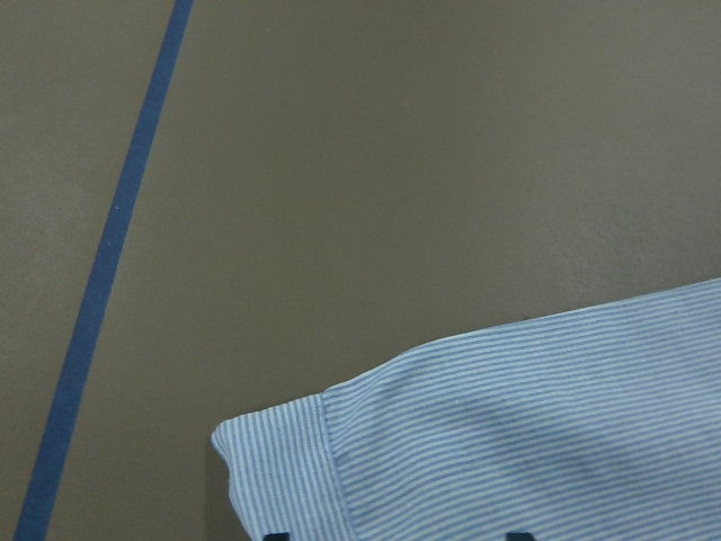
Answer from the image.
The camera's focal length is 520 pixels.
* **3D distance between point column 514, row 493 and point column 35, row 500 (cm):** 16.7
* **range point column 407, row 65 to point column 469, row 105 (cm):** 4.4
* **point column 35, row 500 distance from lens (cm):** 17.8
